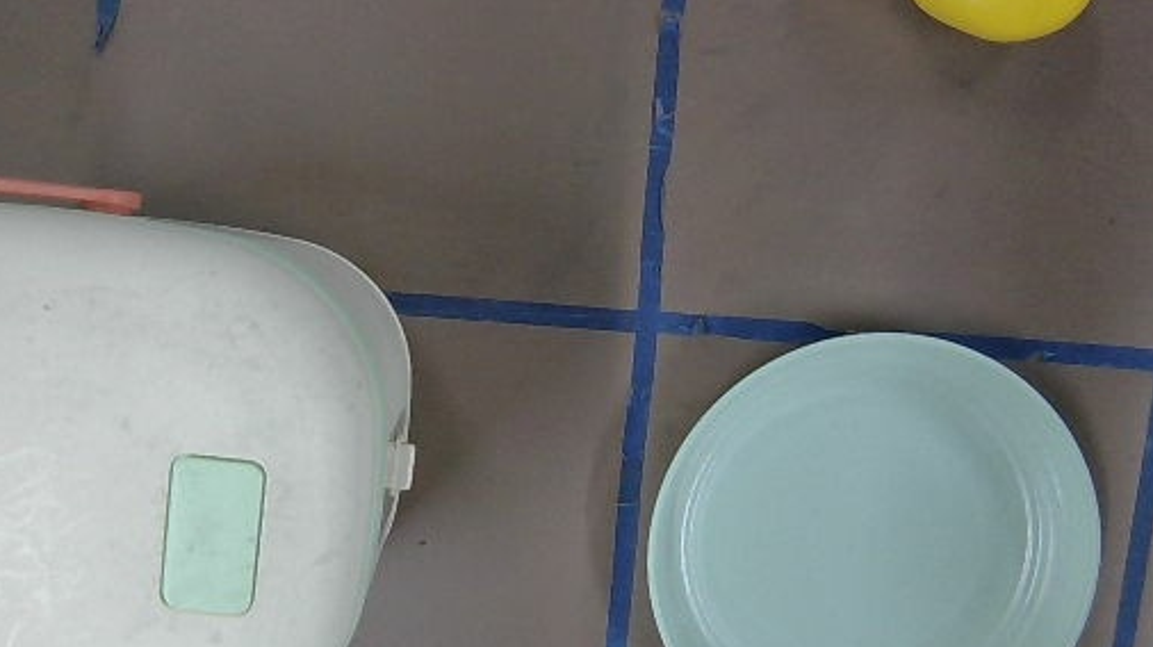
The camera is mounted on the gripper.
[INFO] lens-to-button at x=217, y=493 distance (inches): 12
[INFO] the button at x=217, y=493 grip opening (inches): 1
